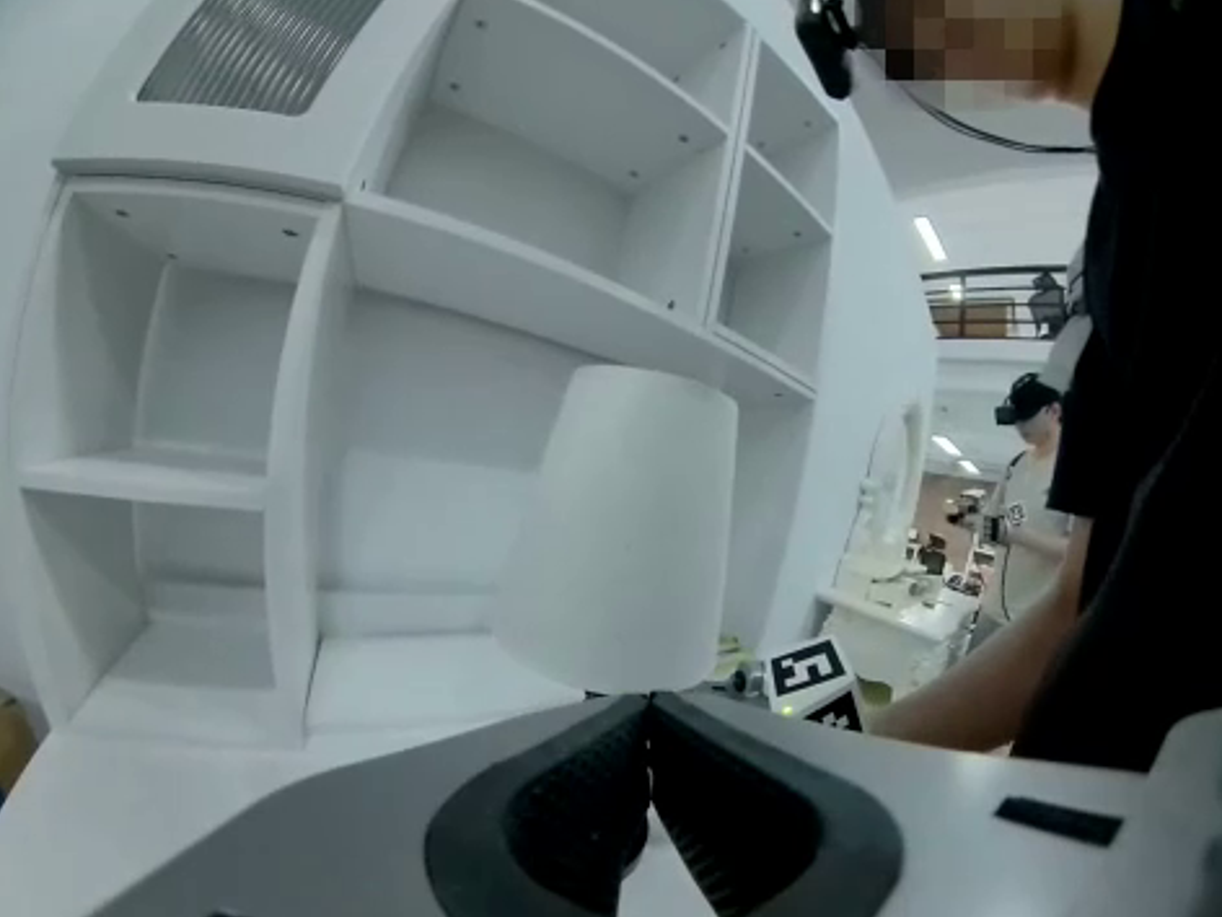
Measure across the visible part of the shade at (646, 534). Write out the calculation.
Physical span ≈ 12.2 cm
Endpoints: (527, 516), (726, 547)
Span in the image = √((726 - 527)² + (547 - 516)²) = 201 px
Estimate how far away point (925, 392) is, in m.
1.862
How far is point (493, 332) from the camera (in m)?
0.552
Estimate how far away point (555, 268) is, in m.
0.344
